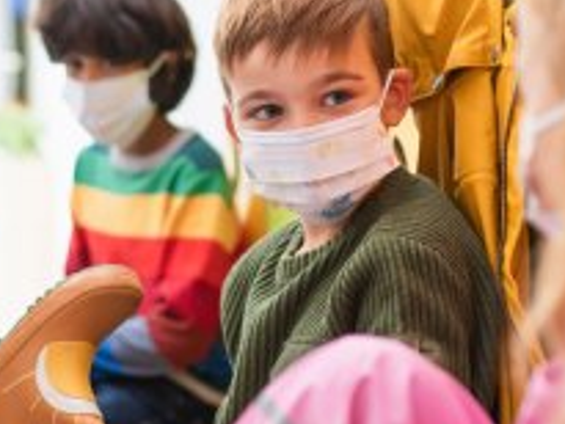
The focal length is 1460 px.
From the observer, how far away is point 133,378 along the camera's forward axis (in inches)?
80.8

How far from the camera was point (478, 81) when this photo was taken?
5.02ft

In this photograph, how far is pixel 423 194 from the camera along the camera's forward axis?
57.3 inches

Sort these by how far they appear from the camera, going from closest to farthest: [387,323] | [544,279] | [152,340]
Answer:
[544,279], [387,323], [152,340]

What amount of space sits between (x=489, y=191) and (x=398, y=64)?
18cm

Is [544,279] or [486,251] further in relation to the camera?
[486,251]

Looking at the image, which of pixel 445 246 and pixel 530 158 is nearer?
pixel 530 158

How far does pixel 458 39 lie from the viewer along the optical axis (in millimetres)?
1540

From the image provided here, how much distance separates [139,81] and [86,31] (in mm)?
109

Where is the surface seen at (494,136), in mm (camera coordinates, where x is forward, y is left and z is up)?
(1511, -218, 78)

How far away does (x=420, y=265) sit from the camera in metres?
1.35

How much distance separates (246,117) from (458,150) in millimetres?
242

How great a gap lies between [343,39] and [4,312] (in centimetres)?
430

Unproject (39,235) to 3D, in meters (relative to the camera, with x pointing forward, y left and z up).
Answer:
(5.23, 0.88, -0.08)

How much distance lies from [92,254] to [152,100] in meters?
0.25

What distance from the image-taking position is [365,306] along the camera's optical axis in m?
1.36

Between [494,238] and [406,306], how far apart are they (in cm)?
21

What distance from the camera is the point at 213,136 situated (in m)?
2.92

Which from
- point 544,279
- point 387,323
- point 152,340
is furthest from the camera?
point 152,340

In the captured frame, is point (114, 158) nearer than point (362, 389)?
No

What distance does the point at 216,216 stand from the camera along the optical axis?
2069 millimetres

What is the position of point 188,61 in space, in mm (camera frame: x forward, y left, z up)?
(2267, 146, 233)

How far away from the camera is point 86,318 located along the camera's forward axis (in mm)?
1540
